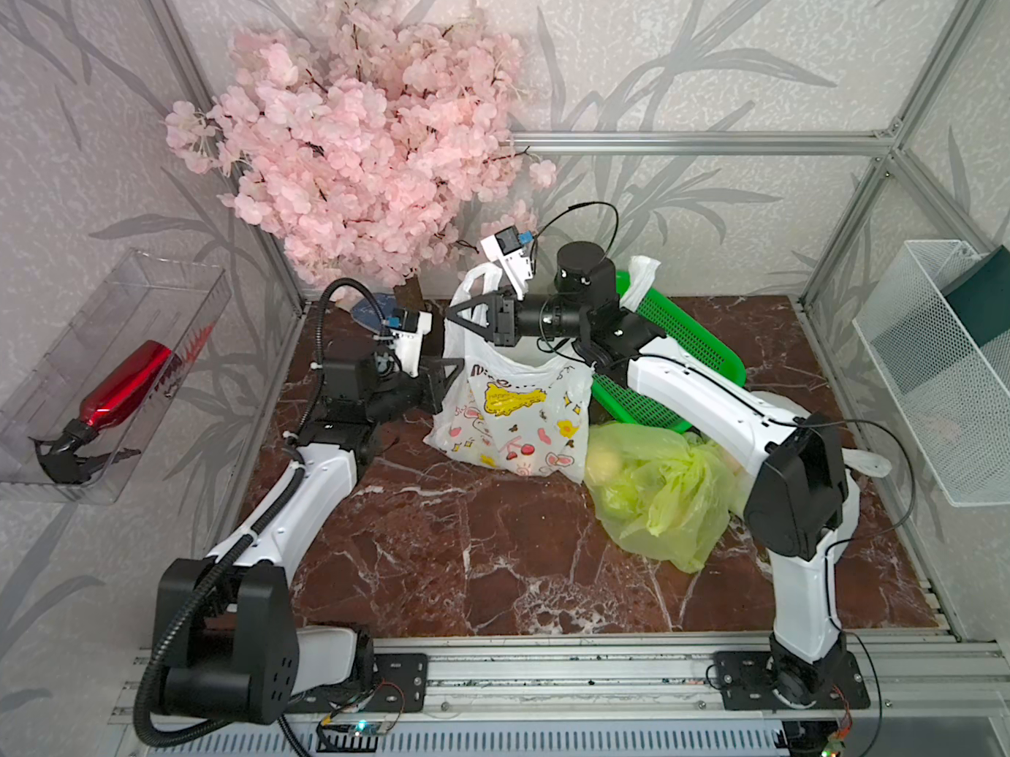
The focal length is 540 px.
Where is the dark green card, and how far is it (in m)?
(996, 294), 0.756 m
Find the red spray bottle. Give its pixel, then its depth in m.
(120, 393), 0.643 m
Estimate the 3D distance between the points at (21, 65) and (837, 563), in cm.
124.6
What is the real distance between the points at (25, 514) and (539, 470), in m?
0.661
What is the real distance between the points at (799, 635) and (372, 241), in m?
0.769
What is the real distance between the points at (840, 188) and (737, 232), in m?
0.204
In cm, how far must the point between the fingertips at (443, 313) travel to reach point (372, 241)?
19.7
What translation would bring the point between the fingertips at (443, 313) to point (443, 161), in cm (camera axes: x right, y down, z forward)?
-0.3, -21.1, 2.1
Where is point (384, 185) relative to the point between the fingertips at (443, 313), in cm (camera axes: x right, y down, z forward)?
-9.6, -19.1, 6.2
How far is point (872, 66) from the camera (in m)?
0.885
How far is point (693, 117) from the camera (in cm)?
95.5
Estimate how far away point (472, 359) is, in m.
0.764
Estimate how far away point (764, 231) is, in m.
1.140
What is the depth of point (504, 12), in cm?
82.5
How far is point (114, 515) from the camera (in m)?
0.740
